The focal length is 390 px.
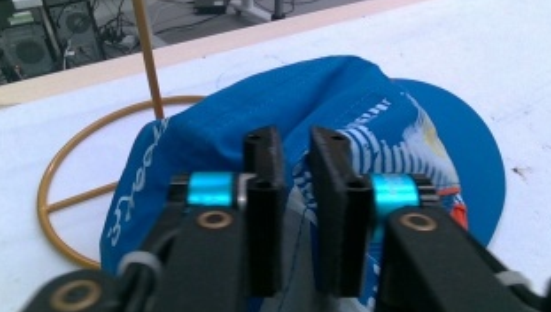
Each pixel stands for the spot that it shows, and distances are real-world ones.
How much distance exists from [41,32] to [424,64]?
124.6 centimetres

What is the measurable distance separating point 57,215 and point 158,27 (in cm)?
193.8

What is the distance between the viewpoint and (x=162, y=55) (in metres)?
0.399

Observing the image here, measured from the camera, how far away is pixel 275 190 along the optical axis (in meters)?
0.080

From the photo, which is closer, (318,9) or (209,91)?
(209,91)

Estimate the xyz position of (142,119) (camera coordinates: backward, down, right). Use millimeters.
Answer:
(-289, -28, -102)

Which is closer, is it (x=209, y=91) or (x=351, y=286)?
(x=351, y=286)

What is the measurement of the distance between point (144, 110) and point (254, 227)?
9.55 inches

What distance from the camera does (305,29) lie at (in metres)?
0.452

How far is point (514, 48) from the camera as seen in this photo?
1.261 feet

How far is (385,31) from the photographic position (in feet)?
1.359

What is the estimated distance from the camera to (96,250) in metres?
0.200

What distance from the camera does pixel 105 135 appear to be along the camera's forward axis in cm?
27.3

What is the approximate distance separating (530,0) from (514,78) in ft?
0.738

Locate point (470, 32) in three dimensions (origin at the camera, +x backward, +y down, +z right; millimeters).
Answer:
(-413, -131, 206)

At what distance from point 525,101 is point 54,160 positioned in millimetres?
354

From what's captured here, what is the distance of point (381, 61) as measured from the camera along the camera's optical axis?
1.186 ft

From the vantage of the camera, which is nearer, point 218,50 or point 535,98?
point 535,98

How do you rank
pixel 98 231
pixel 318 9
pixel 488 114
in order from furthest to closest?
pixel 318 9 → pixel 488 114 → pixel 98 231

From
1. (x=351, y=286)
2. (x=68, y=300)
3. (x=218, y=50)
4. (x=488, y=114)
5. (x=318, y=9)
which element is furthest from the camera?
(x=318, y=9)

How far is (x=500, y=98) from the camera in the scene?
0.316 meters

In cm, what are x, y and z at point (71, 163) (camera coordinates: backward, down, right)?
(-25.1, 0.5, -13.7)

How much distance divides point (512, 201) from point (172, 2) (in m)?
2.339
